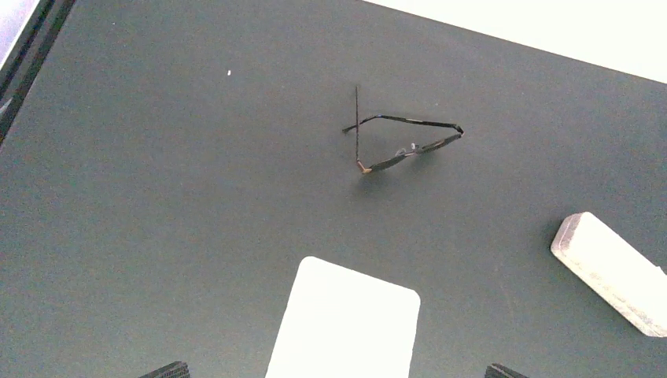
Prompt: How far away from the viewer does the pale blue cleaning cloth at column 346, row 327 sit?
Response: About 341 mm from the camera.

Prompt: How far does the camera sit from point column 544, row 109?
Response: Looks like 529 mm.

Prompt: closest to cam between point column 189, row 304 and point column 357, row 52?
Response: Point column 189, row 304 is the nearer one.

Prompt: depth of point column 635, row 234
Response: 479 mm or so.

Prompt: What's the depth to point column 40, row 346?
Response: Around 280 mm.

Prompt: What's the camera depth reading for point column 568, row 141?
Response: Approximately 514 mm.

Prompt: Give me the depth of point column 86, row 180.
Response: Point column 86, row 180 sits about 336 mm away.

